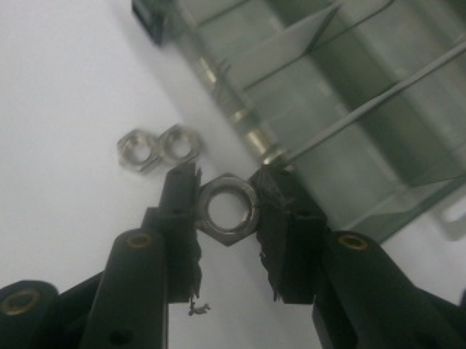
Could you tell me whether the hex nut at [139, 137] would fit into a gap 0.01 m wide?
A. No
B. Yes
A. No
